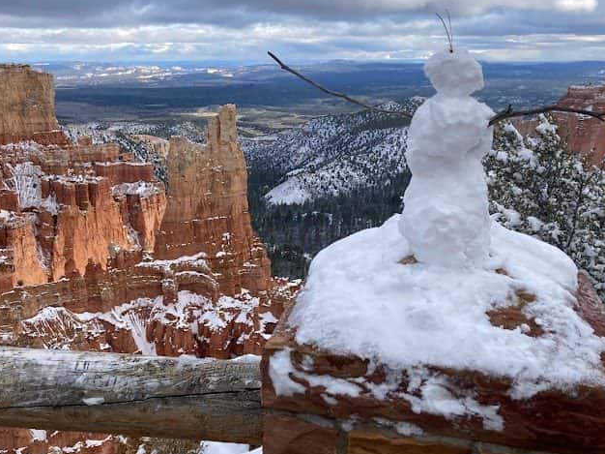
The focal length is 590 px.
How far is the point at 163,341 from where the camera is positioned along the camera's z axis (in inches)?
703

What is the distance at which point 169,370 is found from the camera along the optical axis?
1.99 metres

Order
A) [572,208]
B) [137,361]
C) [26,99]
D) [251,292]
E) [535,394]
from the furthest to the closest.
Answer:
[26,99]
[251,292]
[572,208]
[137,361]
[535,394]

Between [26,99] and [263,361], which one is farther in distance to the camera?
[26,99]

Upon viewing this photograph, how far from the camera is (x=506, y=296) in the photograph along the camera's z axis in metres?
1.51

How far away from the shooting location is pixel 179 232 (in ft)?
70.8

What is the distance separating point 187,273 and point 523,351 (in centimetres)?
1865

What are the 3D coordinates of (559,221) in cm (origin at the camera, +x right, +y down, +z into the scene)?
(311, -8, 758)

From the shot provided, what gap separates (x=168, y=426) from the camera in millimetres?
1984

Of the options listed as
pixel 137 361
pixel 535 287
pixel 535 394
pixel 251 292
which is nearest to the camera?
pixel 535 394

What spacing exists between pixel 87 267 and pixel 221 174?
612 centimetres

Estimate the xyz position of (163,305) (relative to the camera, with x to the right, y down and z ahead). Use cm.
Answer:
(-443, 249, 1873)

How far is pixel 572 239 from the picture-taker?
7186mm

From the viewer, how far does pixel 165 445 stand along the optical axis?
9.66 metres

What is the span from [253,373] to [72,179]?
27635 mm

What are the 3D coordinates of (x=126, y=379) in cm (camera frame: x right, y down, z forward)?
(-60, 51, 198)

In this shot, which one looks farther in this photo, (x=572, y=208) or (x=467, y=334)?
(x=572, y=208)

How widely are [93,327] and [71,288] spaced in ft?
5.41

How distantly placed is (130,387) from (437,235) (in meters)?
1.13

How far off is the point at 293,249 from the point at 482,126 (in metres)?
47.1

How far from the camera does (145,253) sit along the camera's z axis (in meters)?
20.4

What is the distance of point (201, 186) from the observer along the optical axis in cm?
2237

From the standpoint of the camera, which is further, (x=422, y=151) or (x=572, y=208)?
(x=572, y=208)
